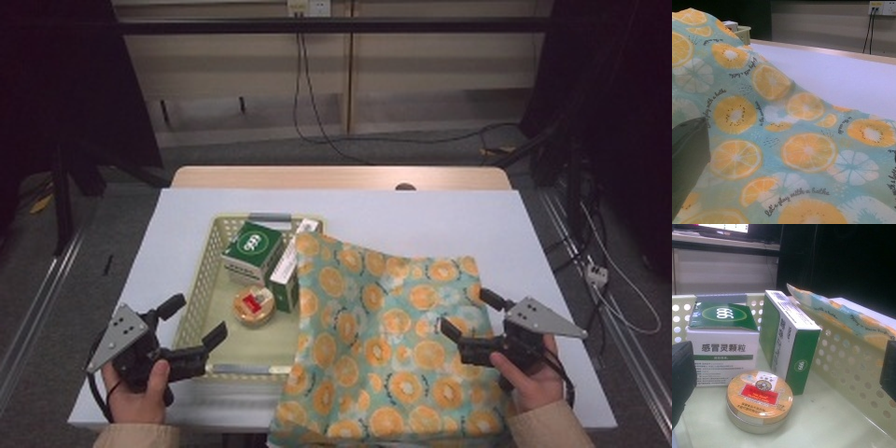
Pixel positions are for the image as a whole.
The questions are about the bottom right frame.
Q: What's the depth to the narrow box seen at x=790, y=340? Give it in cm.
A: 22.3 cm.
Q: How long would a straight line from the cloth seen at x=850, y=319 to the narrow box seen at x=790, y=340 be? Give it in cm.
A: 6.8 cm.
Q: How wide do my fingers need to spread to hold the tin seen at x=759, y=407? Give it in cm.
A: 6.6 cm.
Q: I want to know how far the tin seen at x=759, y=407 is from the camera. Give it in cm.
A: 19.6 cm.
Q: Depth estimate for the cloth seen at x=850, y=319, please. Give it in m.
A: 0.215 m.
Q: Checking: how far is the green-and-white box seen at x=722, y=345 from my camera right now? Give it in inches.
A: 8.7 in.
